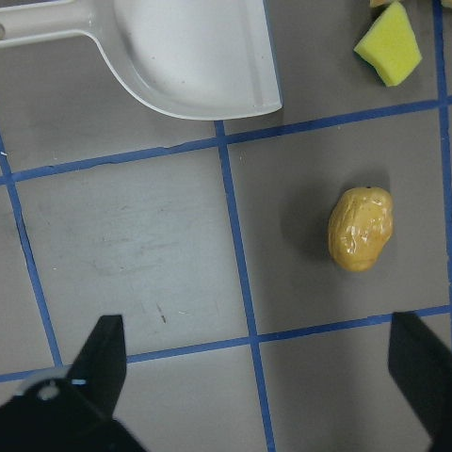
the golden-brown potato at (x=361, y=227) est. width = 6cm
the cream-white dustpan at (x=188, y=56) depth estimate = 44cm
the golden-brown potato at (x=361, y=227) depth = 44cm
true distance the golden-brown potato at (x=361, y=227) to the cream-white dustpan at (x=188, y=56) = 25cm
